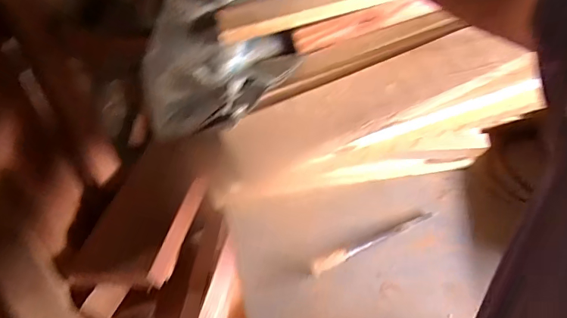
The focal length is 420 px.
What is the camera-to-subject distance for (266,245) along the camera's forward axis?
2.290ft

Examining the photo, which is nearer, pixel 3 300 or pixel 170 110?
pixel 170 110

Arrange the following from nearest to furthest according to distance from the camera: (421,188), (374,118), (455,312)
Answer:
(374,118), (455,312), (421,188)

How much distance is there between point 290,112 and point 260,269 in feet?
0.90

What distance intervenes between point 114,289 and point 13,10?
745 millimetres

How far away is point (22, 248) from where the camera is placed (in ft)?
3.43

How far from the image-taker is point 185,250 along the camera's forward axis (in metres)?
1.17

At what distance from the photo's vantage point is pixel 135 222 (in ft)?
4.64

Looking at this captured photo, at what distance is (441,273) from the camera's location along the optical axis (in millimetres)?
678

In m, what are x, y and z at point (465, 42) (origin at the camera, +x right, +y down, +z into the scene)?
(0.279, -0.179, 0.645)

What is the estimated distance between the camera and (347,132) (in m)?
0.57

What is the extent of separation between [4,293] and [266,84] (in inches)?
36.19

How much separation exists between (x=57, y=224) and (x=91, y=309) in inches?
9.93

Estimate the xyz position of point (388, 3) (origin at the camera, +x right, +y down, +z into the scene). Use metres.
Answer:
(0.171, -0.253, 0.685)

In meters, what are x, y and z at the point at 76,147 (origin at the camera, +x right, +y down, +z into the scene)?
(-0.651, -0.037, 1.338)

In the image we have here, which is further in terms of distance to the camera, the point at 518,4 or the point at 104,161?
the point at 104,161

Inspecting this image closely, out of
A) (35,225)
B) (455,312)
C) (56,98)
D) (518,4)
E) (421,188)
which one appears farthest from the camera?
(56,98)

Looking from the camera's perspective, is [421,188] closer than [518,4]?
No

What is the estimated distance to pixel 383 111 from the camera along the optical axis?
58.2 centimetres

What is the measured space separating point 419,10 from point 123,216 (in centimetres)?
111.6

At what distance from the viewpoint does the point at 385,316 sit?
626 mm

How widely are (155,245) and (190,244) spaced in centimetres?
30.4

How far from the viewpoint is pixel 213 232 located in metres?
1.20
